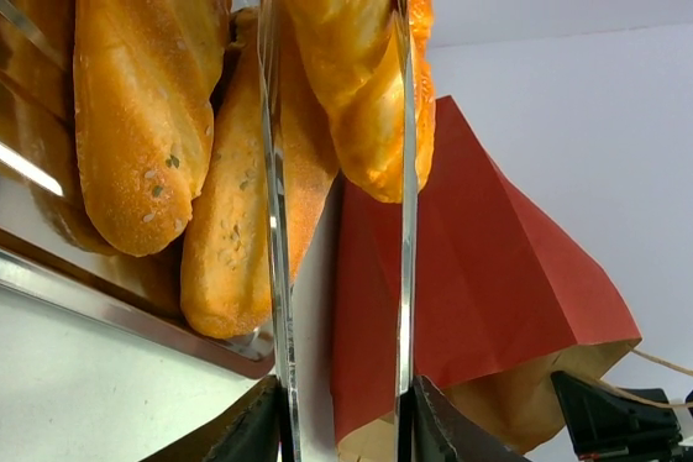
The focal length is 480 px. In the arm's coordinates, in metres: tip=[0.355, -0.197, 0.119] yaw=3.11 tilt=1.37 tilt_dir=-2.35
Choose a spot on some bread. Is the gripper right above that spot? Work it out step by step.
Bread: at (147, 58)
Where the gripper would land: (60, 359)
Error right in the picture ≈ 0.009 m
Error up in the picture ≈ 0.110 m
Picture right, in the arm's axes = (cos(yaw), sin(yaw)) = (cos(3.11), sin(3.11)) = (-1.000, 0.032)
Picture up, in the arm's axes = (-sin(yaw), cos(yaw)) = (-0.032, -1.000)
Move = error right × picture right + error up × picture up = 0.009 × (-1.000, 0.032) + 0.110 × (-0.032, -1.000) = (-0.013, -0.110) m
Target = tip + move = (0.355, -0.197) + (-0.013, -0.110) = (0.342, -0.307) m
Distance to move = √((-0.013)² + (-0.110)²) = 0.111 m
Lined up (within 0.02 m)? 0.111 ≥ 0.02, so no
